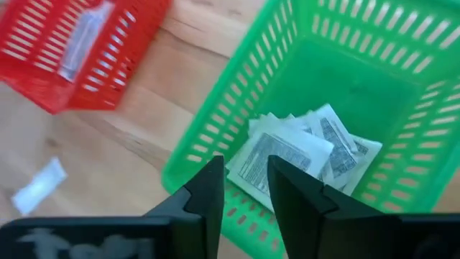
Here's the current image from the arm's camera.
Q1. Suppose the green bin at (361, 55) gets flicked horizontally so it crosses the whole picture before leaving. Does it go left or right?
A1. Left

Q2. Dragging the green bin at (361, 55) to the right in the image: away from the centre or toward the centre?
A2. Away from the centre

